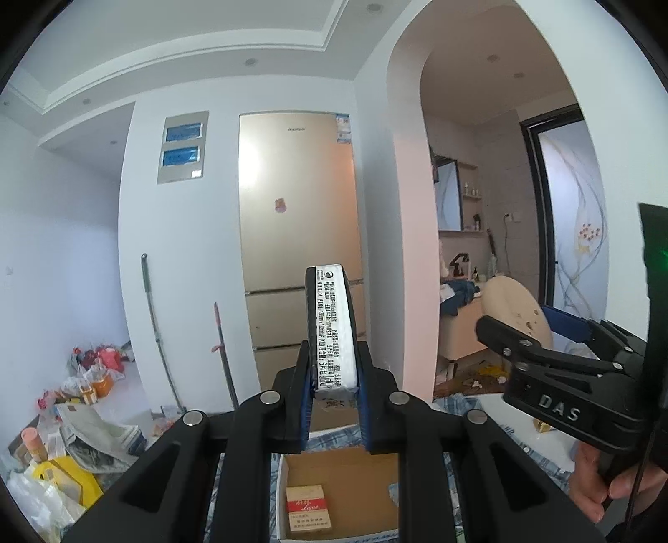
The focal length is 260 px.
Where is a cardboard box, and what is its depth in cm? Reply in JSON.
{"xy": [355, 479], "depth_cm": 33.6}
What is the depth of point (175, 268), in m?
1.380
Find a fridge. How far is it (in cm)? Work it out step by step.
Location: (297, 199)
Endpoints: (241, 253), (359, 243)
Size in pixels = sqrt((359 - 241)^2 + (253 - 243)^2) = 118 px
Real size: about 51.3 cm
Distance from the camera = focal length * real size / size in pixels = 260 * 51.3 / 118 = 113.0 cm
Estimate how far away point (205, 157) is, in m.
1.353
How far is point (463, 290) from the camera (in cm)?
137.1
